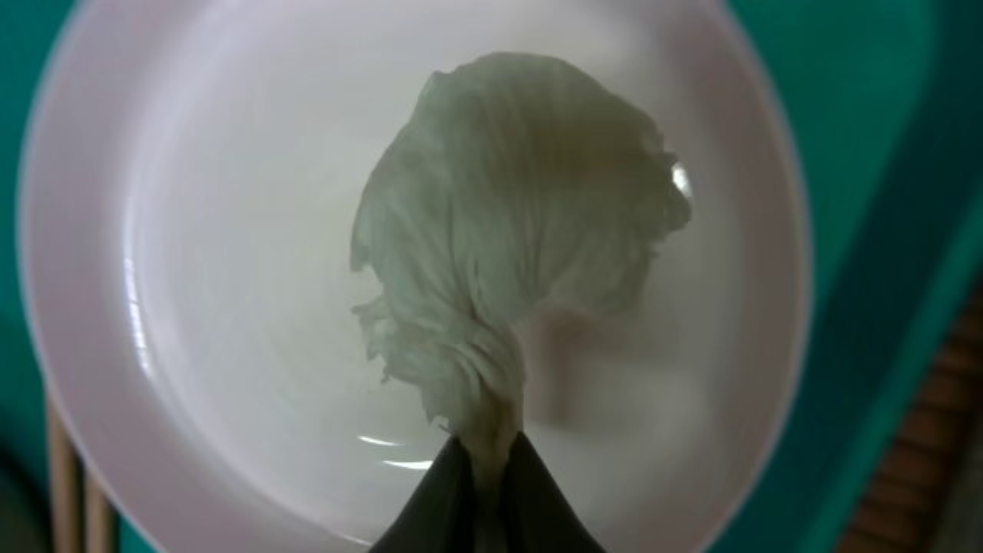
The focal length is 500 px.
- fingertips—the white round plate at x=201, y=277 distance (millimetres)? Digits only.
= 94
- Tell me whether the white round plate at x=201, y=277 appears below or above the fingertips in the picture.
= above
